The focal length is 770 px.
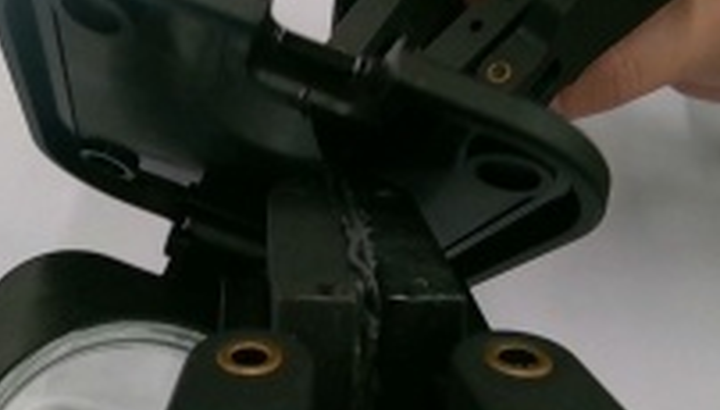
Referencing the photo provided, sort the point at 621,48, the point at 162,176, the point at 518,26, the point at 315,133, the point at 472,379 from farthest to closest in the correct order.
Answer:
the point at 621,48 > the point at 518,26 > the point at 162,176 > the point at 315,133 > the point at 472,379

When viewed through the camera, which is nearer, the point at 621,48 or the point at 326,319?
the point at 326,319

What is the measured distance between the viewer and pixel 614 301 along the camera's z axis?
0.29 metres

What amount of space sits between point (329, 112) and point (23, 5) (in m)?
0.04

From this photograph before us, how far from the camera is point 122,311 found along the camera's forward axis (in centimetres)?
13.3

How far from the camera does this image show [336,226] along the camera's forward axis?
0.315 feet

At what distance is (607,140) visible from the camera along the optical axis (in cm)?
34.7

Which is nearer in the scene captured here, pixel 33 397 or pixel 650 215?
pixel 33 397

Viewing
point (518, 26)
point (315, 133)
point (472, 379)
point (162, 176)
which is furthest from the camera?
point (518, 26)

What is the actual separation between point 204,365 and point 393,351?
2.1cm

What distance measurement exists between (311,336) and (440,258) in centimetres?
1.8

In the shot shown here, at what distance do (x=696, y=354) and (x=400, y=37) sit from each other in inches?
6.92

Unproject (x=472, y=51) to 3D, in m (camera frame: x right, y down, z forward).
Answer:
(0.024, -0.034, 0.176)

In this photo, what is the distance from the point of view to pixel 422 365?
83 millimetres

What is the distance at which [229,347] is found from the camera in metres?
0.07

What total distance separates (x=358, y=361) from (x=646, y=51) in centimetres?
14.6

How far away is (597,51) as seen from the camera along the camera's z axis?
0.18 m

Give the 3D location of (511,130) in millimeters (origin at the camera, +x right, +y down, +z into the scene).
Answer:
(16, -8, 89)

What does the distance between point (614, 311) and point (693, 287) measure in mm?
42

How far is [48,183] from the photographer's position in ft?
0.78

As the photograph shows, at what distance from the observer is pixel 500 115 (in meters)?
0.09

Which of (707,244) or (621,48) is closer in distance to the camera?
(621,48)

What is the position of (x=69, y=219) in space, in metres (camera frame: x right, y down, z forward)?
(-0.091, 0.004, 0.232)
